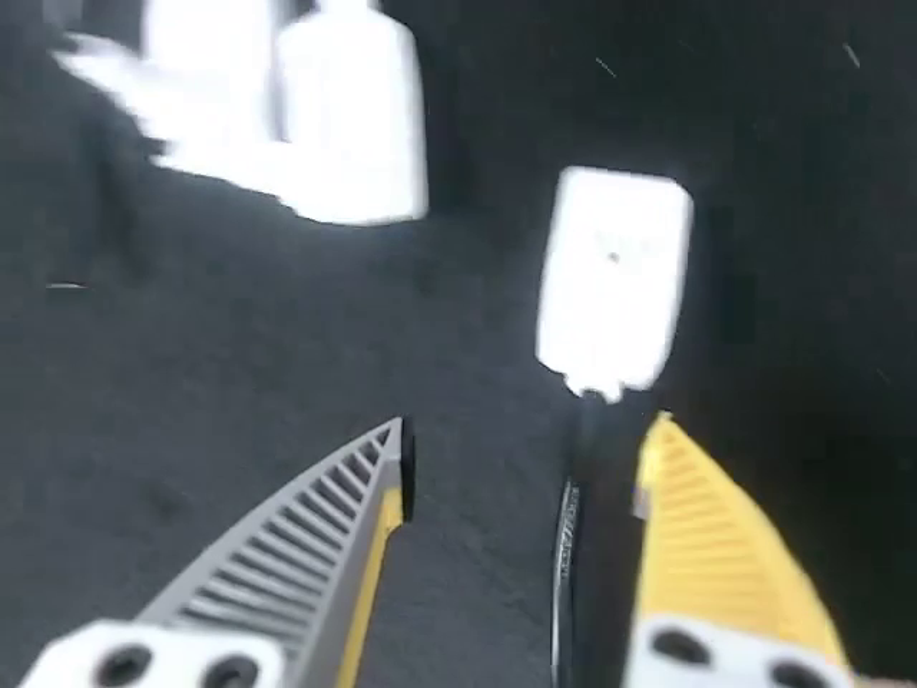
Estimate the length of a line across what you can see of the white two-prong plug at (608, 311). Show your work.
True size ~ 5.7 cm
Edges: (598, 393), (627, 173)
Size in pixels = sqrt((627 - 598)**2 + (393 - 173)**2) = 222 px
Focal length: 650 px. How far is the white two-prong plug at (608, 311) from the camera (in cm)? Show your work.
Depth = focal length * true size / size in pixels = 650 * 5.7 / 222 = 16.7 cm
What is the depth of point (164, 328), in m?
0.195
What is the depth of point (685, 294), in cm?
16.9
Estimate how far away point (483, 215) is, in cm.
17.4
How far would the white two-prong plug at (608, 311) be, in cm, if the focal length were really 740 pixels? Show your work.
Depth = focal length * true size / size in pixels = 740 * 5.7 / 222 = 19.0 cm
